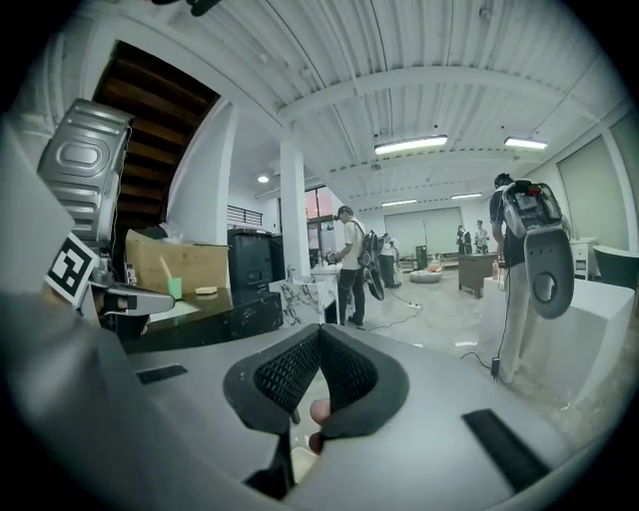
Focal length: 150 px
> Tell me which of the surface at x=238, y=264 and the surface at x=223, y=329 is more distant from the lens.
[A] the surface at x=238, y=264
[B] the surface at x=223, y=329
[A] the surface at x=238, y=264
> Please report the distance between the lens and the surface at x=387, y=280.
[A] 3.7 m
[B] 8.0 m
[A] 3.7 m
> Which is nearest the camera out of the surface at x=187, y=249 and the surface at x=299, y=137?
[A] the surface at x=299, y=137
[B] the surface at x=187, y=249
[B] the surface at x=187, y=249
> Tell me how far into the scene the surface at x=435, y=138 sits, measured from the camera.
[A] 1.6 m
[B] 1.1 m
[A] 1.6 m
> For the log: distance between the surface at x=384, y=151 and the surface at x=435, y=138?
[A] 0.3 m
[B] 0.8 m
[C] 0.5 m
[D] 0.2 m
[B] 0.8 m
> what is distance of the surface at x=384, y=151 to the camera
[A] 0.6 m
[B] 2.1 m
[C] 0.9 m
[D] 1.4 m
[B] 2.1 m
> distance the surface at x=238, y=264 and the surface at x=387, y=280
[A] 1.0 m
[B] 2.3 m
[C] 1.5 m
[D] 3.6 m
[D] 3.6 m
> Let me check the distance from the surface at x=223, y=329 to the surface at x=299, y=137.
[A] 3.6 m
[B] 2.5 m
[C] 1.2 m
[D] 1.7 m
[B] 2.5 m
